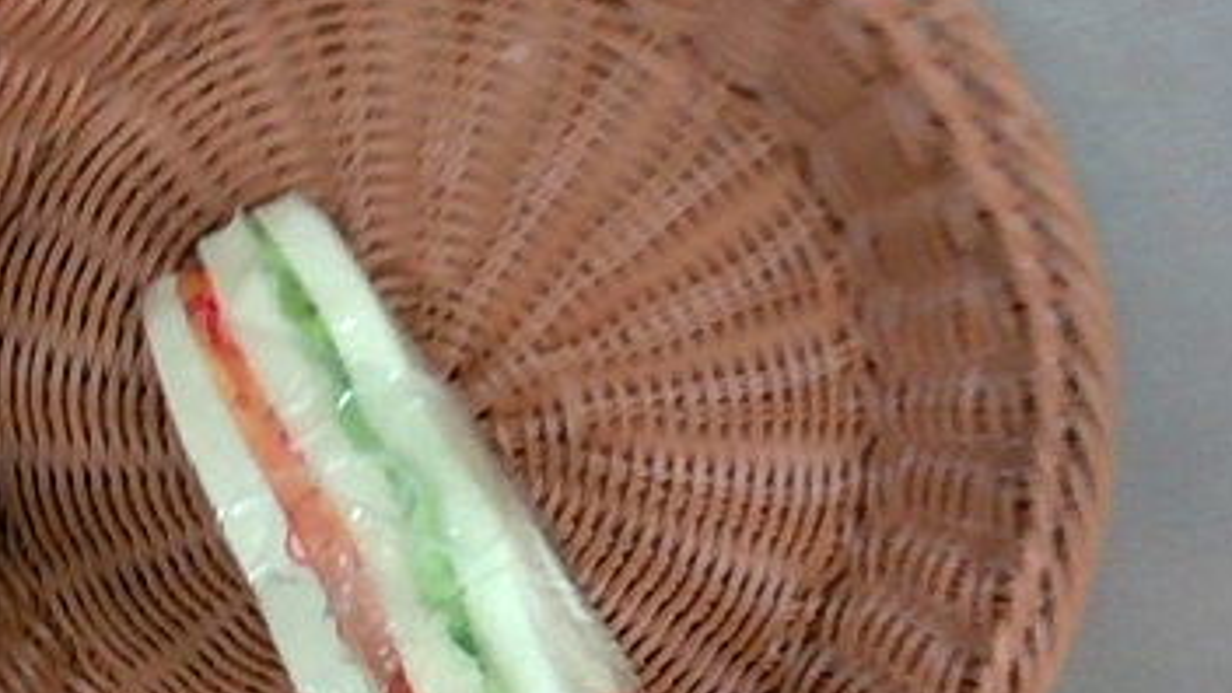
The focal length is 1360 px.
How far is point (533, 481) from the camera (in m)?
0.333
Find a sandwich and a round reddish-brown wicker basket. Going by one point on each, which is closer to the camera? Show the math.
Sandwich: pixel (463, 687), depth ~ 24.0 cm
Round reddish-brown wicker basket: pixel (687, 166), depth ~ 31.0 cm
Depths: 24.0 < 31.0
Answer: sandwich
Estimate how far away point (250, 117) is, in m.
0.317
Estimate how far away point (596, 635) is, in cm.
25.6
